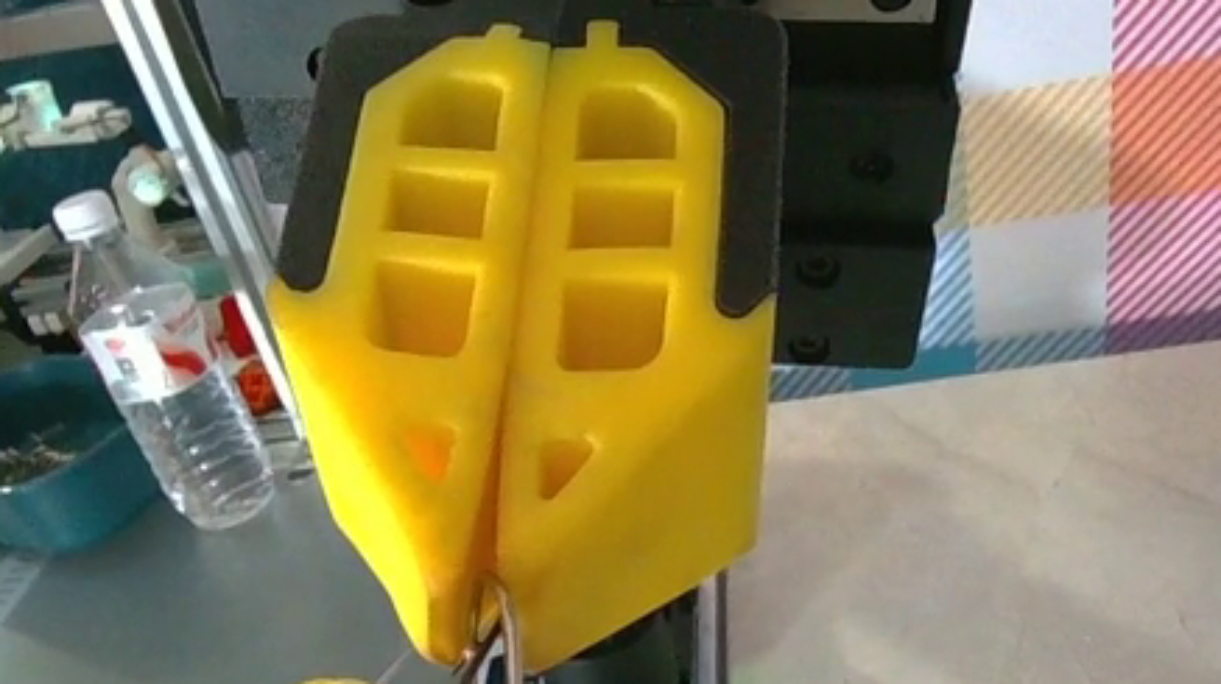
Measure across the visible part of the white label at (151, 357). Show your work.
Real span ≈ 6.5 cm
Endpoints: (102, 372), (209, 340)
Apparent span = sqrt((209 - 102)^2 + (372 - 340)^2) = 112 px
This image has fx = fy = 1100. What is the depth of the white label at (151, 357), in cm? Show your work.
Depth = focal length * real span / apparent span = 1100 * 6.5 / 112 = 63.8 cm
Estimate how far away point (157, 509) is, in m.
0.767
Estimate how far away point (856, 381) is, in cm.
77.5
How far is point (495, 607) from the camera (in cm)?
9.7
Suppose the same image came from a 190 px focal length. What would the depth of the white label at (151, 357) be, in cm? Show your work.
Depth = focal length * real span / apparent span = 190 * 6.5 / 112 = 11.0 cm
